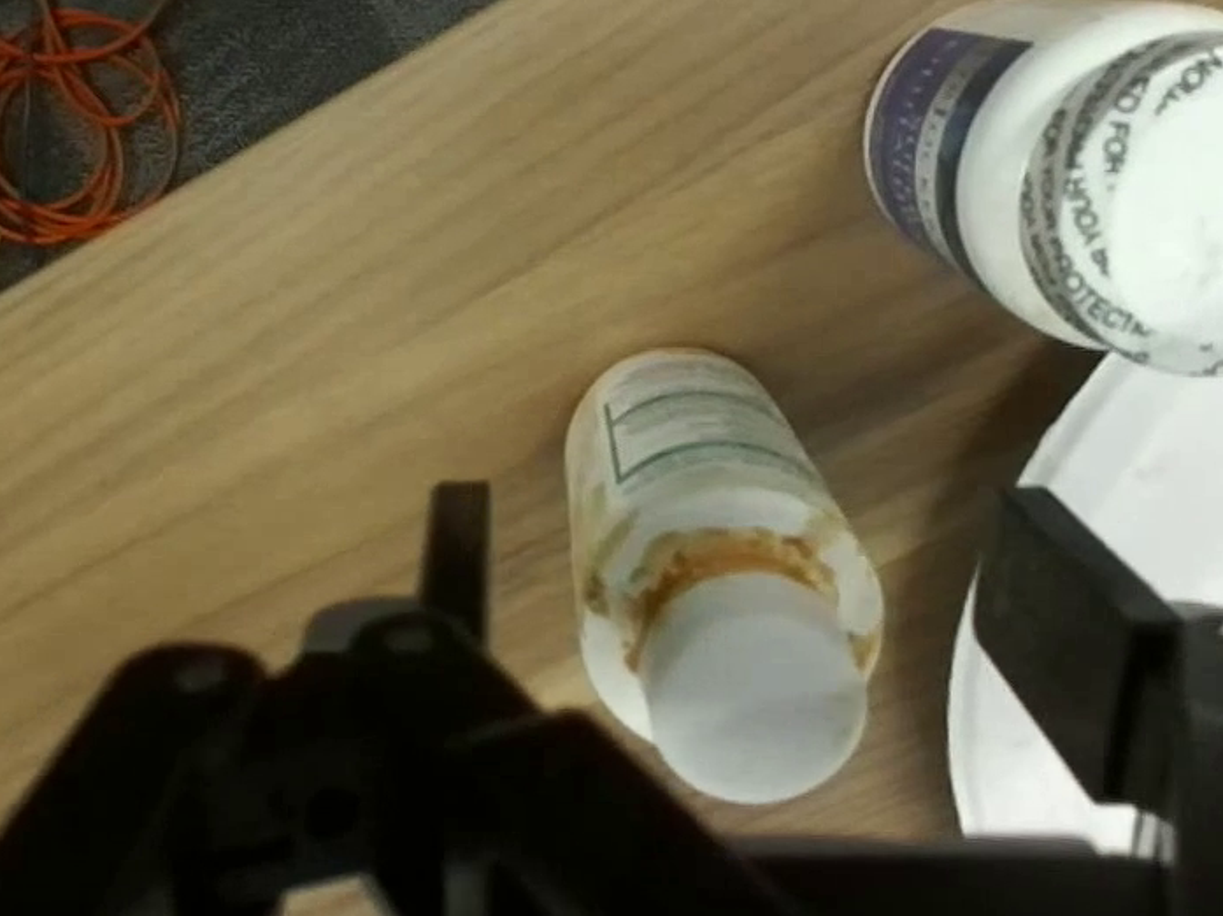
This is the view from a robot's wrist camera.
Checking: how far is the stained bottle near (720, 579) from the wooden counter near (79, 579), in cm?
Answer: The wooden counter lies at a distance from the stained bottle of about 15.2 centimeters.
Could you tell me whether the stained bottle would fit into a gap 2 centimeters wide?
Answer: no
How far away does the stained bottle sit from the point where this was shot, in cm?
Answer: The estimated depth of the stained bottle from the camera is 16.3 centimeters.
